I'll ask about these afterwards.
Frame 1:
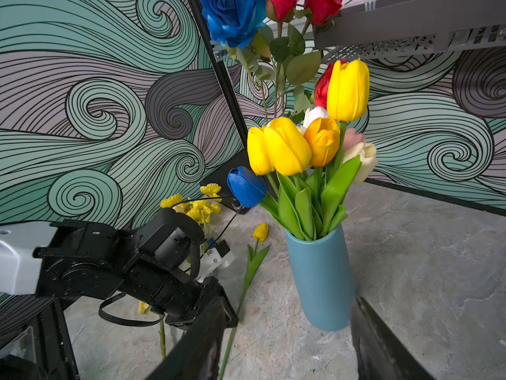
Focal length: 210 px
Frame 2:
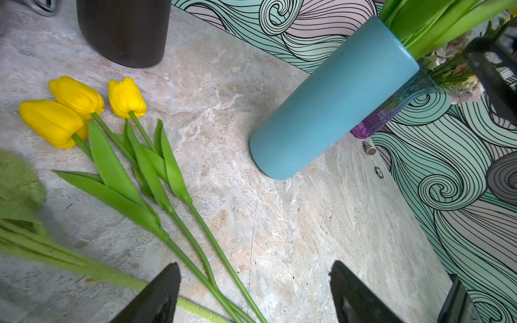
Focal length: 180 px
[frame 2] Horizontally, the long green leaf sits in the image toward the left.
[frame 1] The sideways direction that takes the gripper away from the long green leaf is left.
